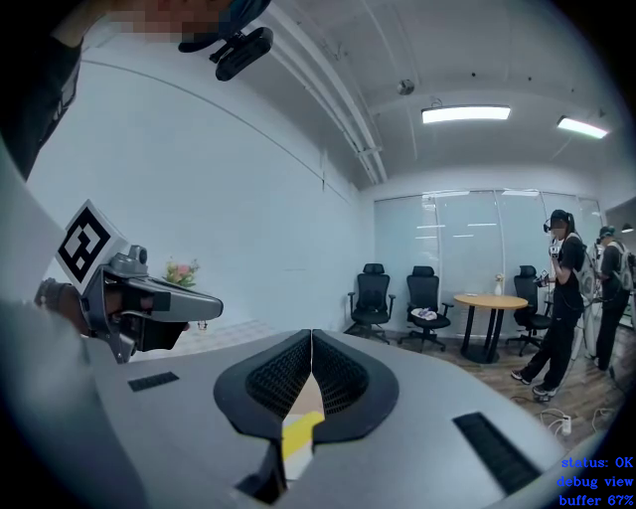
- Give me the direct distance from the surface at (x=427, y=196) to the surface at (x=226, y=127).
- approx. 111.0 in
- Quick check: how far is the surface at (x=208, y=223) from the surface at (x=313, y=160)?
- approx. 53.7 in
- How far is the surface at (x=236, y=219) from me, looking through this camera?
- approx. 34.0 in
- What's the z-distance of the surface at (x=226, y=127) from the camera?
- approx. 29.2 in
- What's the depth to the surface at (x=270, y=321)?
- approx. 41.1 in
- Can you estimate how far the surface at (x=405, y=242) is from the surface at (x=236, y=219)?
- approx. 95.9 in
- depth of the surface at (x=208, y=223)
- approx. 28.7 in
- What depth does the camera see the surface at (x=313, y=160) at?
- approx. 61.2 in
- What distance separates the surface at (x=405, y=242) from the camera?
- approx. 88.8 in
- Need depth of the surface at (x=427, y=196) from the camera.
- approx. 81.2 in
